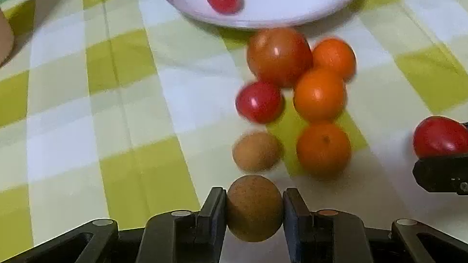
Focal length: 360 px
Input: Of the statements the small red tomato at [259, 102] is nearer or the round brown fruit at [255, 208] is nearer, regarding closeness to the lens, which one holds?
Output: the round brown fruit is nearer
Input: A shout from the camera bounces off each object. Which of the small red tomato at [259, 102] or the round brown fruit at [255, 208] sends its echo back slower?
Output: the small red tomato
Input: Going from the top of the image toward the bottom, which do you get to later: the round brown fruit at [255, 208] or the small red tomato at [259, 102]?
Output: the round brown fruit
